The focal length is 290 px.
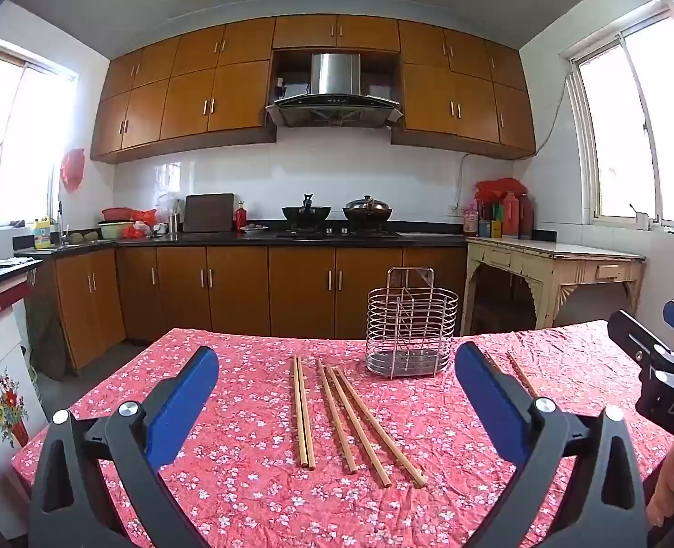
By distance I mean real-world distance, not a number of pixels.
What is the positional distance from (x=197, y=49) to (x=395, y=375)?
7.804ft

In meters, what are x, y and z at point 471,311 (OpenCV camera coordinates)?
(0.790, 0.226, 1.539)

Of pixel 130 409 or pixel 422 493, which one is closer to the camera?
pixel 130 409

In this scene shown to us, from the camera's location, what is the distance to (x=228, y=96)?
154.4cm

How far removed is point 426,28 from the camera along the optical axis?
146.2 cm

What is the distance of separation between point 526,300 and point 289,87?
225.3cm

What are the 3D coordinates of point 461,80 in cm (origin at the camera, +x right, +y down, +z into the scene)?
(89.2, -137.1, 155.3)

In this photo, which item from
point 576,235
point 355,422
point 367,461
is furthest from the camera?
point 576,235

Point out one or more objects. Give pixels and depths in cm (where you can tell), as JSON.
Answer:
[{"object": "wire utensil holder", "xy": [410, 330]}, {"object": "floral tablecloth", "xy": [246, 496], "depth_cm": 19.6}]

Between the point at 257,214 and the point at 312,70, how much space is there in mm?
1142

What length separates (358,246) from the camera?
5.117ft

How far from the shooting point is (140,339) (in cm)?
163.9

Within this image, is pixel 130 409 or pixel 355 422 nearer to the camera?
pixel 130 409

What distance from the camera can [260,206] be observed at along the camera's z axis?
6.711 feet

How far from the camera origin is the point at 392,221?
209.4 cm

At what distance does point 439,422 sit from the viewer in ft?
1.029

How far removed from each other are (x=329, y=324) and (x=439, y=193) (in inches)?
51.86

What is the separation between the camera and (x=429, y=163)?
2025 mm
